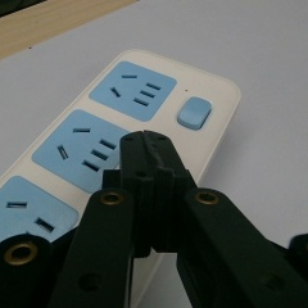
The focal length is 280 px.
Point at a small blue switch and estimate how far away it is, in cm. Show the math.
Pixel: (194, 112)
Edge pixels: (182, 107), (206, 119)
Apparent size = √((206 − 182)² + (119 − 107)²) = 27 px
Physical size ≈ 1.2 cm
Depth = focal length × physical size ÷ apparent size = 280 × 1.2 ÷ 27 = 12.4 cm
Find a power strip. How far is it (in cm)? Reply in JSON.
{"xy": [211, 128], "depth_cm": 12.7}
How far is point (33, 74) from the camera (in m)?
0.196
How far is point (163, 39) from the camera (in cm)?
21.6
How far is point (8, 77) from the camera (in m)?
0.195
